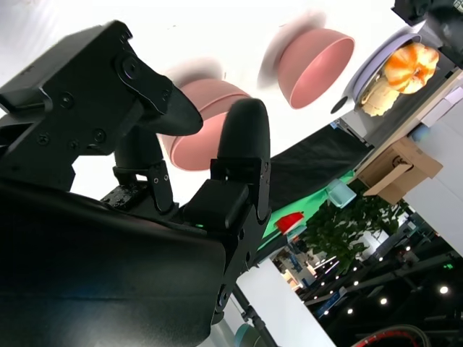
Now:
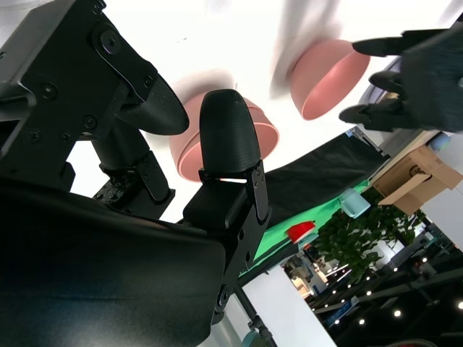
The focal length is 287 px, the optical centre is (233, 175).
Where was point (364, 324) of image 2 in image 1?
[353, 314]
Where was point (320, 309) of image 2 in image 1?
[309, 301]
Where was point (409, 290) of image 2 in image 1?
[394, 278]
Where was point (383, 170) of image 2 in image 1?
[367, 161]
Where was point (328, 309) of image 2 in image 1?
[318, 301]
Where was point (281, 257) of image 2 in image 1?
[271, 250]
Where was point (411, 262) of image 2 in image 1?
[395, 251]
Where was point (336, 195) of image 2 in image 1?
[323, 186]
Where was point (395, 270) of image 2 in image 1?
[380, 259]
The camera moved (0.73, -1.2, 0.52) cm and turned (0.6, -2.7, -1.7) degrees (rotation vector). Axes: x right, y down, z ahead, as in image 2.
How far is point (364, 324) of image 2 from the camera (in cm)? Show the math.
Same point in image 1: (353, 314)
Lens distortion: small
Without the rotation = (353, 314) rotated by (-0.6, 2.7, 1.7) degrees = (366, 324)
Parallax in x = 366 - 364 = 2 px, too small to triangulate
Depth by eye: about 455.7 cm
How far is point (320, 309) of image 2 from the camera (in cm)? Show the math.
Same point in image 1: (309, 301)
Lens distortion: small
Without the rotation = (309, 301) rotated by (-0.6, 2.7, 1.7) degrees = (320, 309)
Parallax in x = 320 - 320 = 0 px, too small to triangulate
Depth by eye: about 480.7 cm
